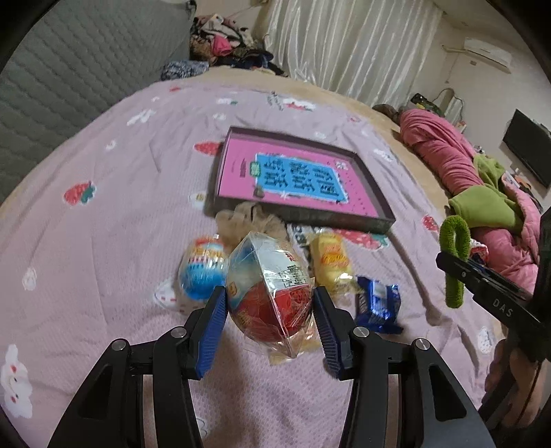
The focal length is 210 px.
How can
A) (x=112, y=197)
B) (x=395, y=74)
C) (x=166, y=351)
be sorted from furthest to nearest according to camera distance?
(x=395, y=74)
(x=112, y=197)
(x=166, y=351)

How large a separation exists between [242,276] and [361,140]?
67.0cm

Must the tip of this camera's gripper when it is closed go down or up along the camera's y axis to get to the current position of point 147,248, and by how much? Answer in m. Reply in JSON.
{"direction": "up", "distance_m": 0.021}

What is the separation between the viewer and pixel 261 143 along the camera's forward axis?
43.0cm

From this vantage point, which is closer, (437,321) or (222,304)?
(222,304)

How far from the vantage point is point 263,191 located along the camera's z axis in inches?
13.07

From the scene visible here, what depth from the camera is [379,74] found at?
192.9 centimetres

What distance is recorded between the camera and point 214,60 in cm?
115.9

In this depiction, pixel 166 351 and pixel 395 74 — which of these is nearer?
pixel 166 351

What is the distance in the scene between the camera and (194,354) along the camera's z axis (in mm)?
66

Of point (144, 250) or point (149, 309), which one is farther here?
point (144, 250)

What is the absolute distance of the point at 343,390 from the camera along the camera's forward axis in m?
0.158

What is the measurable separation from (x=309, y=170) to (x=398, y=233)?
0.213m

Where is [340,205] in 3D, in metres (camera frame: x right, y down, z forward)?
(0.119, -0.053, 0.358)

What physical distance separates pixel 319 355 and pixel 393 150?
0.758 metres

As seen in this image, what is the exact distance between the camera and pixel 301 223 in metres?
0.312

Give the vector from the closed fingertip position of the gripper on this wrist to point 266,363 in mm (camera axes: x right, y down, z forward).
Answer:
(-6, 82, 39)

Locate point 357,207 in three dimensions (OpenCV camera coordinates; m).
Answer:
(0.157, -0.053, 0.367)

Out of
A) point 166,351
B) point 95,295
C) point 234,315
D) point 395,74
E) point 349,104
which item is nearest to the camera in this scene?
point 166,351

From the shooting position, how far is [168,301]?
0.184 m

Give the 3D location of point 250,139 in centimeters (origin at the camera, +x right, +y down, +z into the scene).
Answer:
(-4.8, -20.9, 42.4)

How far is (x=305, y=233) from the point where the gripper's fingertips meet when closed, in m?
0.182

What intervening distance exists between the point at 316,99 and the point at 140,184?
0.999 meters

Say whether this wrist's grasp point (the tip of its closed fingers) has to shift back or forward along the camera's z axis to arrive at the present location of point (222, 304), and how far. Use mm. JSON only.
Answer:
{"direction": "back", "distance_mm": 21}

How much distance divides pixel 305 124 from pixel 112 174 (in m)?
0.507

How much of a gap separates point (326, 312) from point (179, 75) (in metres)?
1.259

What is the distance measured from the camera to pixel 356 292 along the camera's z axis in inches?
8.80
